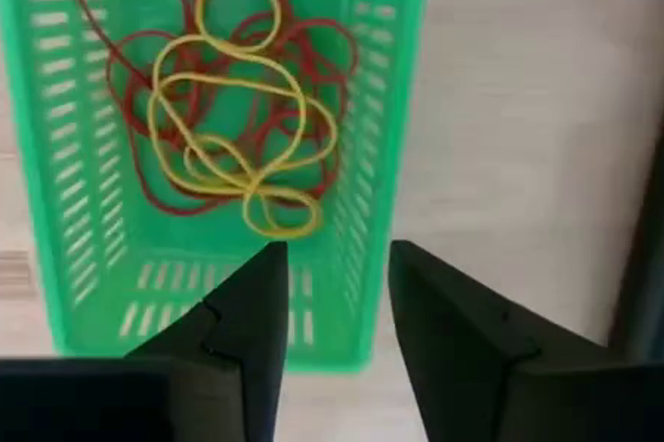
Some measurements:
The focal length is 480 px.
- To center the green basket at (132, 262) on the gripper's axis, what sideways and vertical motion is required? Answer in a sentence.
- Depth aside, aligning with the green basket at (132, 262) needs a move of 82 mm to the left and 52 mm down.
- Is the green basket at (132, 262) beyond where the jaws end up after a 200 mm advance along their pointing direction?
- no
